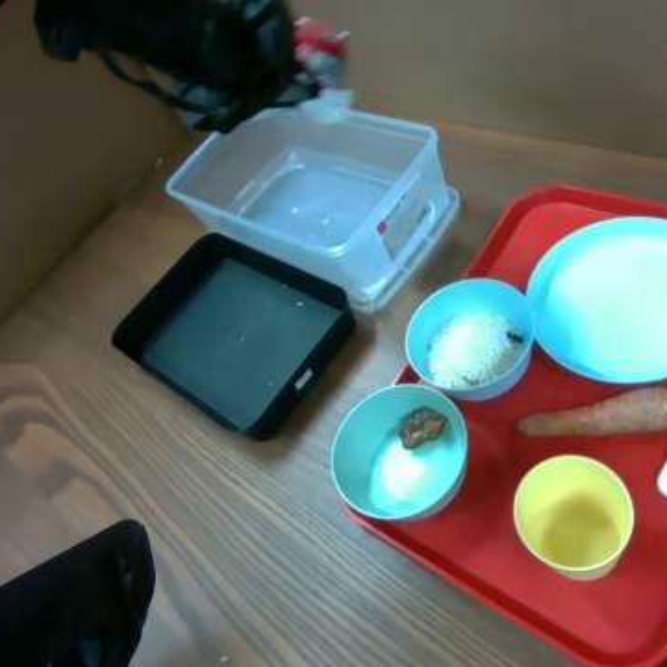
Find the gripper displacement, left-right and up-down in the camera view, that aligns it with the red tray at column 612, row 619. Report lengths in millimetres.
137 to the right and 292 down

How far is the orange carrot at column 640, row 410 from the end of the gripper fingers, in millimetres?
413

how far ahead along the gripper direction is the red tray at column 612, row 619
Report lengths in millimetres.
231

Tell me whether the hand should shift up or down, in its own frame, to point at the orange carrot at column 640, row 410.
down

